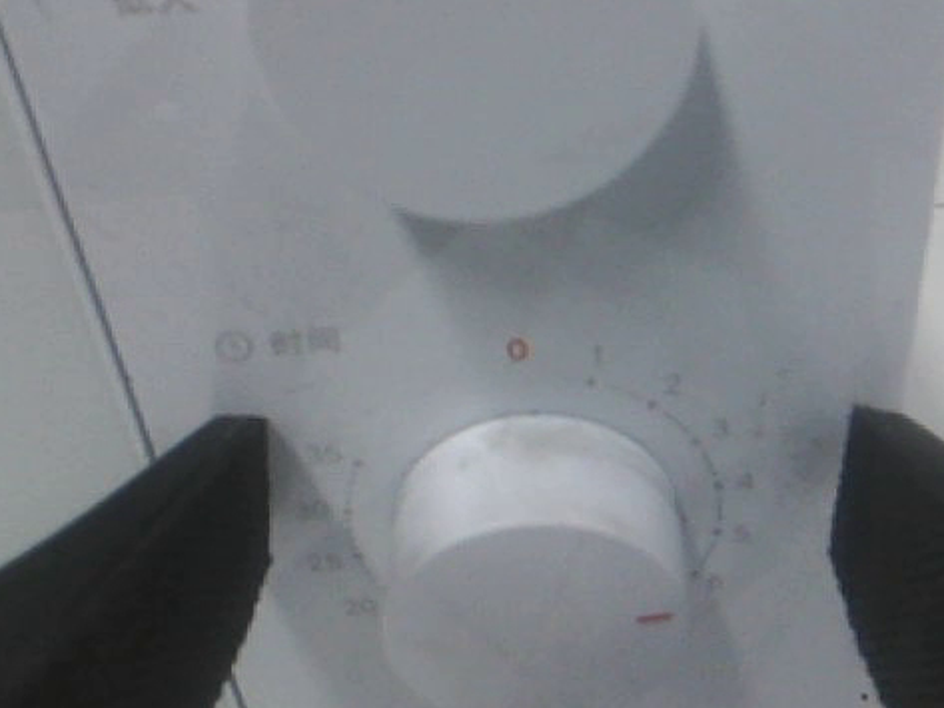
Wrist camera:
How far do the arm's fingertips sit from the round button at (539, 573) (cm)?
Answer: 1.1
